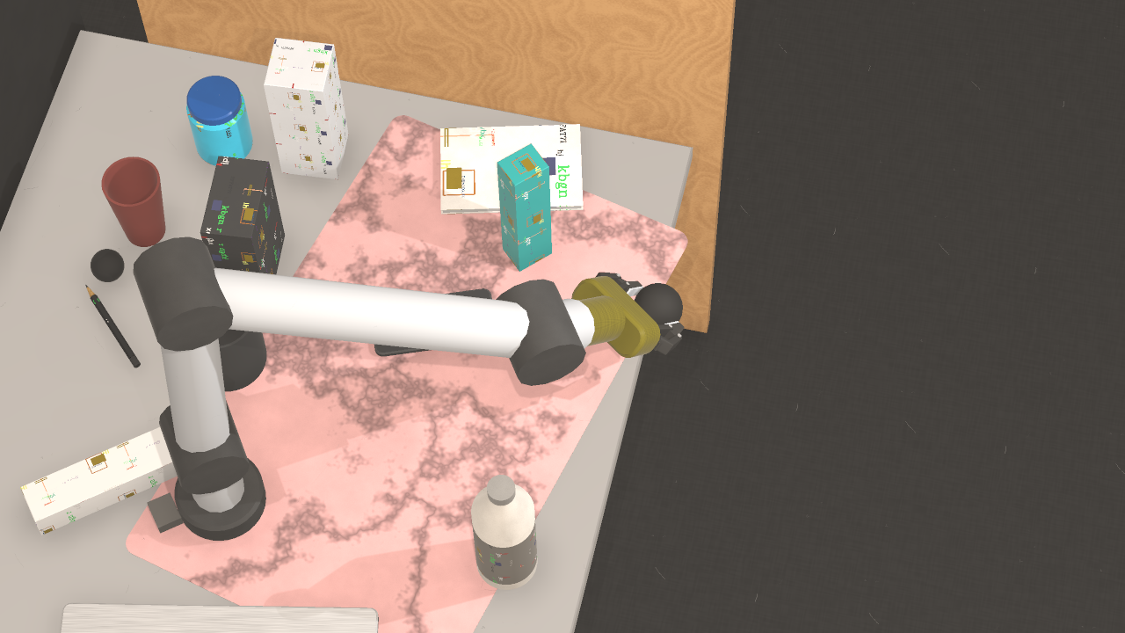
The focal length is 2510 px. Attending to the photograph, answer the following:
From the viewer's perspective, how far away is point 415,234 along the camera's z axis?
9.902 ft

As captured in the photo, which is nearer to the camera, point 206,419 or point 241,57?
point 206,419

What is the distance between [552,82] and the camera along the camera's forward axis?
11.050ft

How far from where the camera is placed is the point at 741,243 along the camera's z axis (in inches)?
155.69

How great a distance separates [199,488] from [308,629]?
0.201 metres

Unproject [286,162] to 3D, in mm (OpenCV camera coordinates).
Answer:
(-335, -187, 3038)

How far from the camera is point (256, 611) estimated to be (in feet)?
9.103

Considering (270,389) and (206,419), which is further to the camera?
(270,389)

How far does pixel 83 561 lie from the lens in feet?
9.252

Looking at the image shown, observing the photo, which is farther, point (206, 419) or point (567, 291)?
point (567, 291)

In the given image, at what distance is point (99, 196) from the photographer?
3050 mm

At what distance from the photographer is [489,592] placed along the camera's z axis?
2.795 m

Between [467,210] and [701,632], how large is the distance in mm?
908

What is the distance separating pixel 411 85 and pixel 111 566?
92.7 cm

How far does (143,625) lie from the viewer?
9.083ft

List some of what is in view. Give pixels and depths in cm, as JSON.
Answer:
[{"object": "jar", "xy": [219, 119], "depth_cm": 297.7}, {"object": "block", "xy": [164, 512], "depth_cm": 283.0}]

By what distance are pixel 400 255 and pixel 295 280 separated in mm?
526

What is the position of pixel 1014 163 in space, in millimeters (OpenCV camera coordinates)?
(725, -246, 4020)
